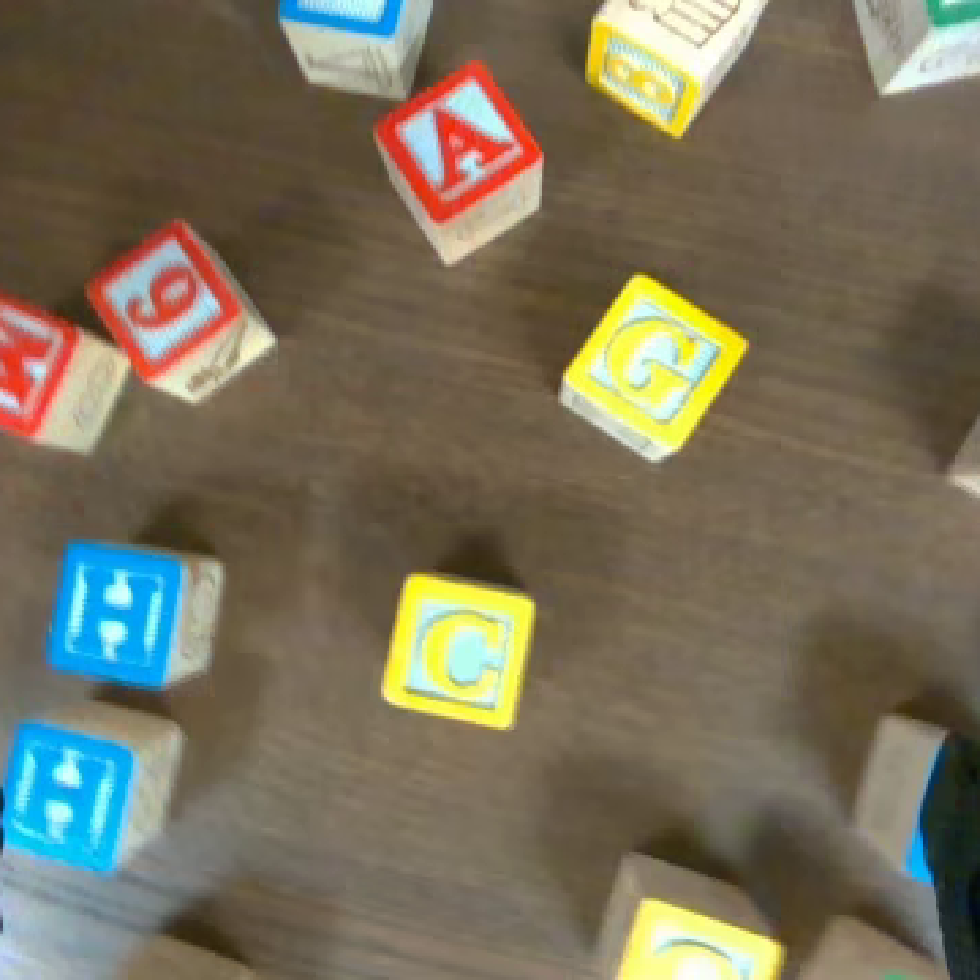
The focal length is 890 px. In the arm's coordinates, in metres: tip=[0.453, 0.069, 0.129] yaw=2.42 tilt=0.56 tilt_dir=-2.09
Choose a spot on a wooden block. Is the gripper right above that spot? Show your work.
Wooden block: at (170, 300)
Going straight down, the gripper lands at: (488, 682)
Offset right in the picture ~ -0.078 m
Offset up in the picture ~ 0.090 m
Picture right, in the arm's axes = (cos(yaw), sin(yaw)) = (cos(2.42), sin(2.42)) = (-0.751, 0.661)
Picture up, in the arm's axes = (-sin(yaw), cos(yaw)) = (-0.661, -0.751)
Move = offset right * picture right + offset up * picture up = -0.078 * (-0.751, 0.661) + 0.090 * (-0.661, -0.751) = (-0.001, -0.119) m
New position = tip + move = (0.453, 0.069) + (-0.001, -0.119) = (0.452, -0.050) m
Distance to move = sqrt((-0.001)**2 + (-0.119)**2) = 0.119 m
Lined up (within 0.02 m)? 0.119 >= 0.02, so no
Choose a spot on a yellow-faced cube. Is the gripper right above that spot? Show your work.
Yellow-faced cube: at (466, 622)
Going straight down, the gripper lands at: (488, 682)
Offset right in the picture ~ -0.005 m
Offset up in the picture ~ 0.014 m
Picture right, in the arm's axes = (cos(yaw), sin(yaw)) = (cos(2.42), sin(2.42)) = (-0.751, 0.661)
Picture up, in the arm's axes = (-sin(yaw), cos(yaw)) = (-0.661, -0.751)
Move = offset right * picture right + offset up * picture up = -0.005 * (-0.751, 0.661) + 0.014 * (-0.661, -0.751) = (-0.005, -0.014) m
New position = tip + move = (0.453, 0.069) + (-0.005, -0.014) = (0.448, 0.055) m
Distance to move = sqrt((-0.005)**2 + (-0.014)**2) = 0.015 m
Lined up (within 0.02 m)? 0.015 < 0.02, so yes
